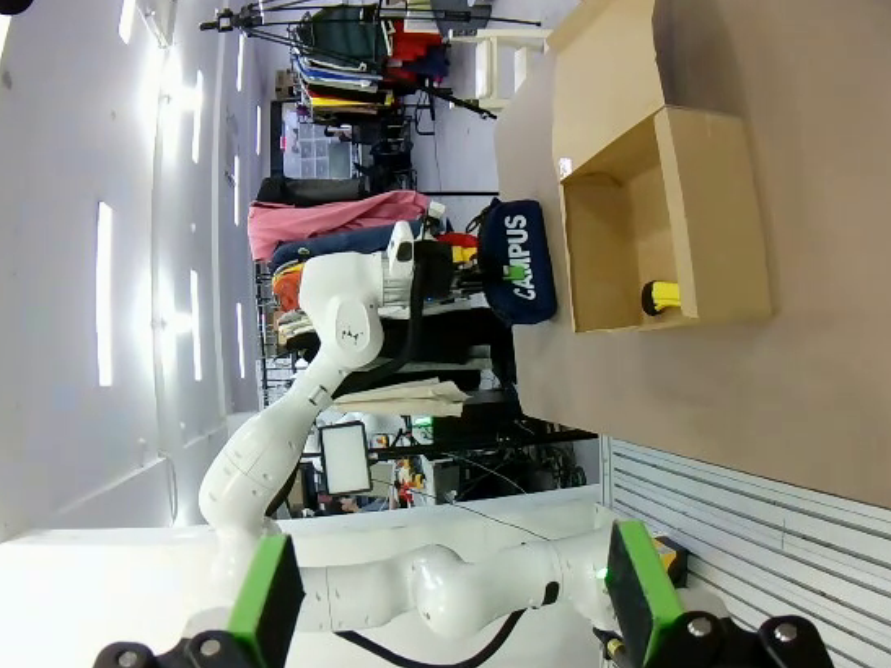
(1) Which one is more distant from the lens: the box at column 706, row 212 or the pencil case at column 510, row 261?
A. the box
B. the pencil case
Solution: B. the pencil case
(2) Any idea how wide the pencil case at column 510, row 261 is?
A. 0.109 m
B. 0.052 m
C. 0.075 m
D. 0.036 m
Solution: A. 0.109 m
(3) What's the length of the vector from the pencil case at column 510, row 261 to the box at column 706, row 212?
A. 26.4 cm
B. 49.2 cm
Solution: B. 49.2 cm
